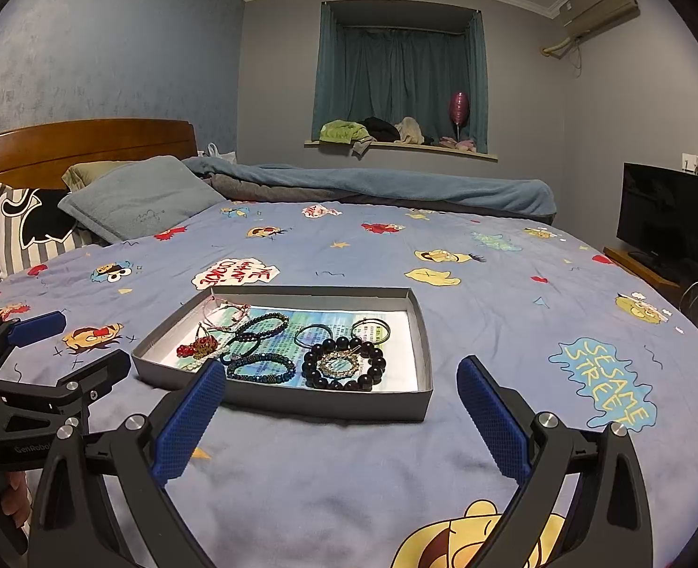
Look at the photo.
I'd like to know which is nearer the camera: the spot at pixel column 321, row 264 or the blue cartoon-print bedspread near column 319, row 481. blue cartoon-print bedspread near column 319, row 481
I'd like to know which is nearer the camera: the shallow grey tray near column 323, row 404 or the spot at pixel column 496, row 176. shallow grey tray near column 323, row 404
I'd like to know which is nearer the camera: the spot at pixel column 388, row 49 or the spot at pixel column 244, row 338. spot at pixel column 244, row 338
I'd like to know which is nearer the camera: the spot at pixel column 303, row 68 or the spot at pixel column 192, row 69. spot at pixel column 192, row 69
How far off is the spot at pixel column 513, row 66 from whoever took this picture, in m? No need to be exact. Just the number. 1.6
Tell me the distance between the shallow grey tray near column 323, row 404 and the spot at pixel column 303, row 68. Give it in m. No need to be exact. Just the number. 2.6
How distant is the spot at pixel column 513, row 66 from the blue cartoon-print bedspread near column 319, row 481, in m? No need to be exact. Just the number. 2.8
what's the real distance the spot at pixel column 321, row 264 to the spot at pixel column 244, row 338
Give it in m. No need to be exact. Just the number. 0.3
